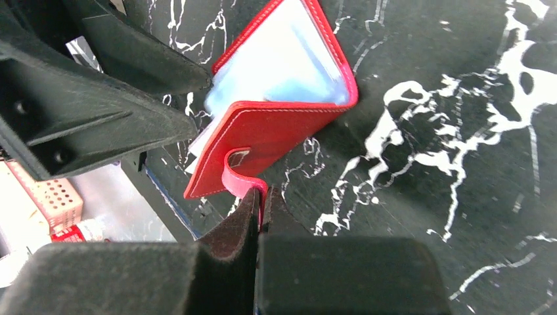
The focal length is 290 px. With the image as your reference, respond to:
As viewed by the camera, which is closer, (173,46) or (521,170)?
(521,170)

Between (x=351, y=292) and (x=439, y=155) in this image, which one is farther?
(x=439, y=155)

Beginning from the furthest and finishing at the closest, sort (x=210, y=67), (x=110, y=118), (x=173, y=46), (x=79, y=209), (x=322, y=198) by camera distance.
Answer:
1. (x=79, y=209)
2. (x=173, y=46)
3. (x=210, y=67)
4. (x=322, y=198)
5. (x=110, y=118)

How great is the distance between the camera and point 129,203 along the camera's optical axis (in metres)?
0.470

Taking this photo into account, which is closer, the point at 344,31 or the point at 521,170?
the point at 521,170

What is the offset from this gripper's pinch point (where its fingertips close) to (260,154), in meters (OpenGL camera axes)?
(-0.004, 0.021, -0.033)

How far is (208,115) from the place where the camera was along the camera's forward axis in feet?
0.858

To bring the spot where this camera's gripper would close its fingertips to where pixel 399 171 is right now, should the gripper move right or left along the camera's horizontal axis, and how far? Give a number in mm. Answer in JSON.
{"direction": "right", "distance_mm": 77}

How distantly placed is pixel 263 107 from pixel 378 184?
0.297ft

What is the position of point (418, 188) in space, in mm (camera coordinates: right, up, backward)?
(79, -16, -160)

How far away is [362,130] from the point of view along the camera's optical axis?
0.171 meters

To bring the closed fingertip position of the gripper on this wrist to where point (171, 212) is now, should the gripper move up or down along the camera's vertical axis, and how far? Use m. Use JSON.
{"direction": "down", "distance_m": 0.050}

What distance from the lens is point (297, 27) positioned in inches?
6.92

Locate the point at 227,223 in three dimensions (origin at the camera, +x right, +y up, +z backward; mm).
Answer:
(-17, -21, -95)

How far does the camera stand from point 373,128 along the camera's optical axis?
0.545 feet

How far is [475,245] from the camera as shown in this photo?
0.492 feet

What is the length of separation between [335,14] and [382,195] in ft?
0.362

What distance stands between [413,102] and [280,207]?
0.093m

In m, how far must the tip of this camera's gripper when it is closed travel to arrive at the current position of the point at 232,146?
0.030

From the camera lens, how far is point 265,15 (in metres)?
0.188

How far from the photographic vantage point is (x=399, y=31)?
142mm

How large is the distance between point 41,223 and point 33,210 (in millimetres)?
35

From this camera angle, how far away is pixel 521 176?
128mm

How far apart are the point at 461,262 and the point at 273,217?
0.125m

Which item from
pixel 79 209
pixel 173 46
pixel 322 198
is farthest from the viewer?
pixel 79 209

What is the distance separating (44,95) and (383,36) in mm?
172

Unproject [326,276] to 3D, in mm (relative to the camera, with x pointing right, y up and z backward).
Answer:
(5, -13, -31)
